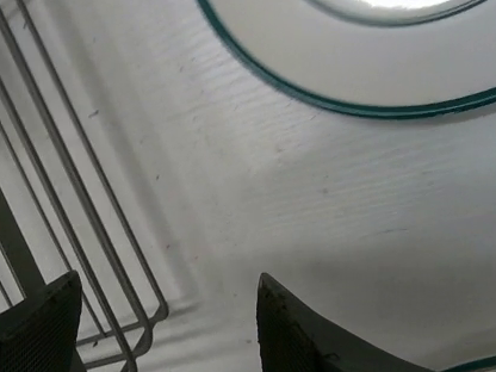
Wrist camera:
Seen in this image, does the plate at <392, 28> lie right or left of the gripper?

Right

Is the gripper's fingertip position short of the plate at <392, 28> after moving 6 cm forward? (Y/N)

Y

